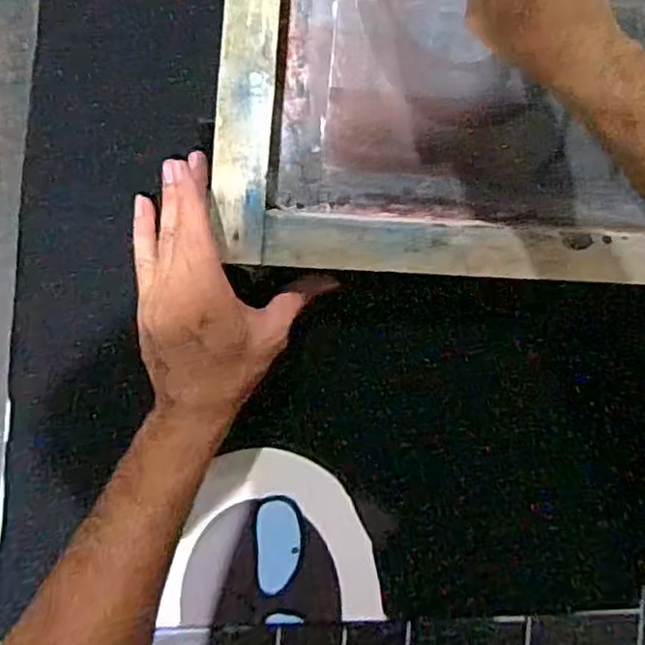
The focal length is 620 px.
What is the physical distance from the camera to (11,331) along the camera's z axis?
1.516ft

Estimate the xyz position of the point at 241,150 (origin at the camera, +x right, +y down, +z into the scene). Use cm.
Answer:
(-5.3, -11.7, 40.0)

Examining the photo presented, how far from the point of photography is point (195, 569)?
0.525m

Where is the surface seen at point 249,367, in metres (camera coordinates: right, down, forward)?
(-0.045, 0.021, 0.428)

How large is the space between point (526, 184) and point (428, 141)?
0.084m

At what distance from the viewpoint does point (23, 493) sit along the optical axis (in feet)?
1.622

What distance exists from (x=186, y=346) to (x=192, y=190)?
0.099 m

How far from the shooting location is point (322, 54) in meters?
0.419

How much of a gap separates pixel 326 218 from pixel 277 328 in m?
0.081

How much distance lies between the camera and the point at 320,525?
52.4 centimetres

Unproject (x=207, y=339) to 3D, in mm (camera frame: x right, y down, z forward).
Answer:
(-71, 3, 414)

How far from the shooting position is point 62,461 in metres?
0.485

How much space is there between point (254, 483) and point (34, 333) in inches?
7.57

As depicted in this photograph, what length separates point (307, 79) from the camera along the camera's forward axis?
1.386ft

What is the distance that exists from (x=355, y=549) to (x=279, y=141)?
0.317 meters

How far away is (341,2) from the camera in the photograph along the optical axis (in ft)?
1.344

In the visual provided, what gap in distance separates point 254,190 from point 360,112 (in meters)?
0.102

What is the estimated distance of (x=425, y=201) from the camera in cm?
46.4
